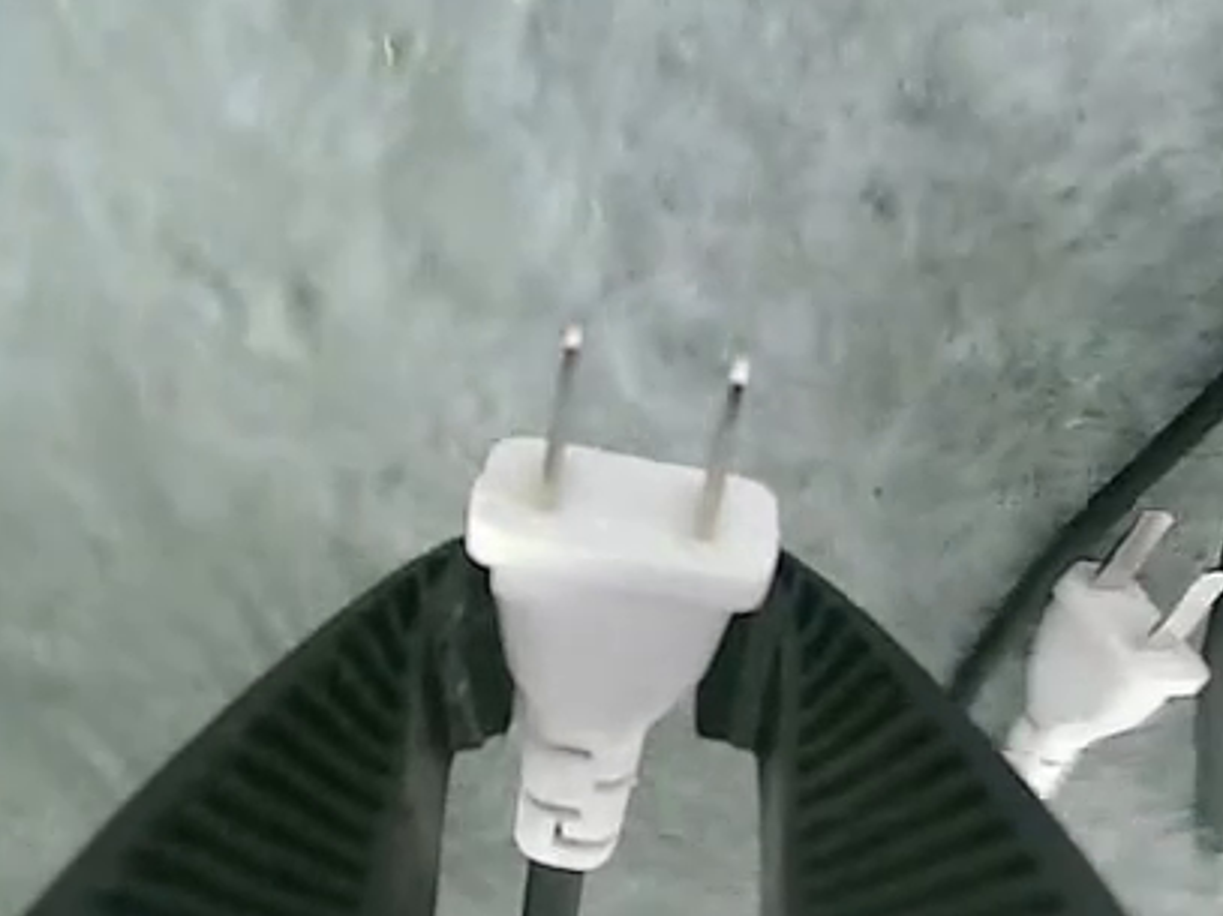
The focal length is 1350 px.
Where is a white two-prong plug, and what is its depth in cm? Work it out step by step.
Position in the image: (620, 539)
Endpoints: (470, 510), (710, 653)
Apparent span = √((710 − 470)² + (653 − 510)²) = 279 px
Real span ≈ 2.5 cm
Depth = focal length × real span / apparent span = 1350 × 2.5 / 279 = 12.1 cm
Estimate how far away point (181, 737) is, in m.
0.21
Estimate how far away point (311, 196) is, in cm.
18.2
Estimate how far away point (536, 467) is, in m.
0.12
